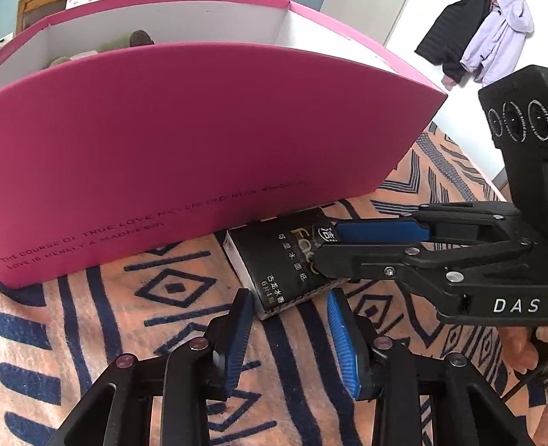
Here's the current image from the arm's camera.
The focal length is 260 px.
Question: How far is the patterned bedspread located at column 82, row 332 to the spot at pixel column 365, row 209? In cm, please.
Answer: 20.9cm

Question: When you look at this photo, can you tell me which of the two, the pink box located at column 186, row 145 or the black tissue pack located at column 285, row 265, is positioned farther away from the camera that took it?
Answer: the black tissue pack

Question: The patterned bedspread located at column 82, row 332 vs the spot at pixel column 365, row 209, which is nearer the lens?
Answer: the patterned bedspread located at column 82, row 332

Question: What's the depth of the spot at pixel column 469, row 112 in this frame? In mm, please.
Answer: 1051mm

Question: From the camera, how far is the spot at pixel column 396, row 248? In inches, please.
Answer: 4.1in

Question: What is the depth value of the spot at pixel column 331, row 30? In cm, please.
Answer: 19.8cm

